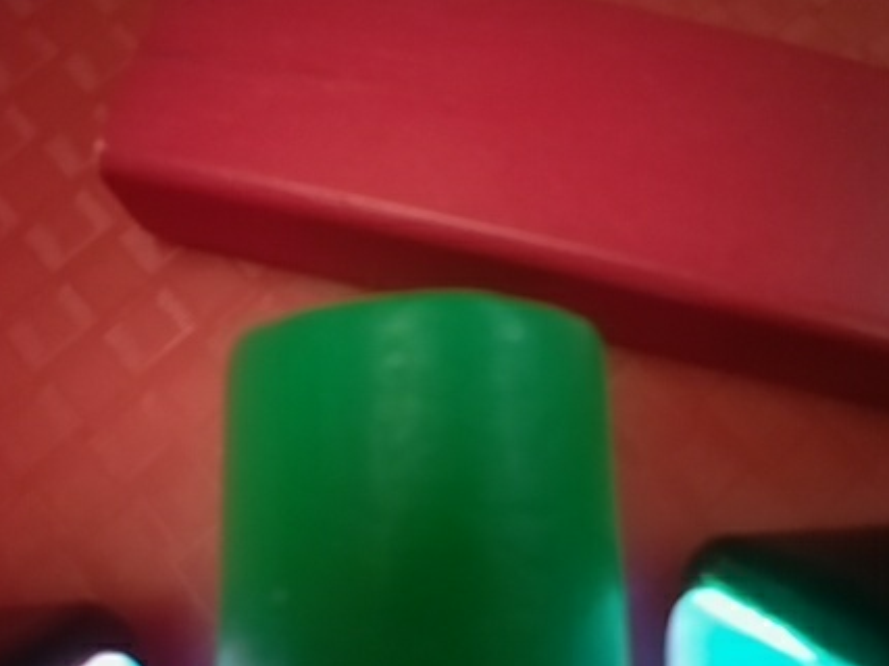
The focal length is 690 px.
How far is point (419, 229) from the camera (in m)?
0.061
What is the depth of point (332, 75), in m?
0.063
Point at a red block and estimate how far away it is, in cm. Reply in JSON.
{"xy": [615, 248], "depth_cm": 5.9}
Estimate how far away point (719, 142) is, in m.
0.061
